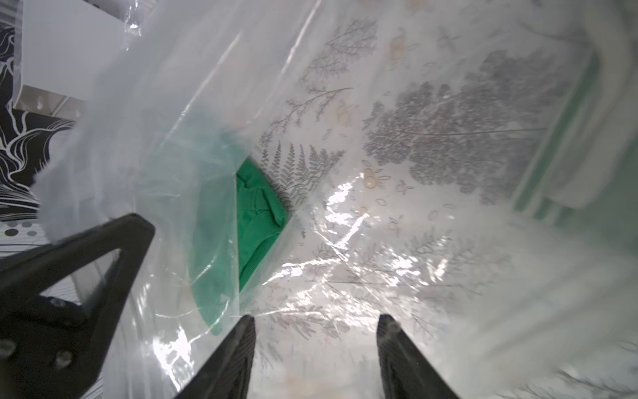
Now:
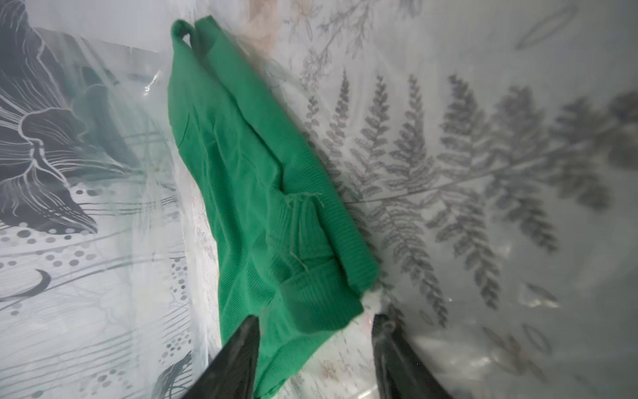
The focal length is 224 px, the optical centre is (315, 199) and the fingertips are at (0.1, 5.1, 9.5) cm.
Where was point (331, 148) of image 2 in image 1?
[273, 174]
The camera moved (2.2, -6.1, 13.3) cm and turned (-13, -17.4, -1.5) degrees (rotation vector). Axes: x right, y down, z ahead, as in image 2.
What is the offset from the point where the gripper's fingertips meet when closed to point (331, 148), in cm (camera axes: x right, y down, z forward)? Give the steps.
Same point in image 1: (273, 174)
Lens distortion: small
Corrected for the turn = (273, 174) rotated by (13, 17.4, 1.5) degrees = (343, 120)
Parallax in y = 120 − 148 = -28 px
Pixels from centre = 120 − 199 = -79 px
Depth = (focal length × move down − pixels from centre × move ahead) ÷ parallax = (224 × (-6.1) − (-79) × 13.3) ÷ (-28) = (-1366.4 − (-1050.7)) ÷ (-28) = -315.7 ÷ (-28) = 11.3 cm
Right of the camera ≈ 0.8 cm
Down from the camera ≈ -2.4 cm
Offset = (right, down, depth) − fingertips = (0.8, -2.4, 11.3) − (0.1, 5.1, 9.5) = (0.7, -7.5, 1.8) cm
Between the fingers? no
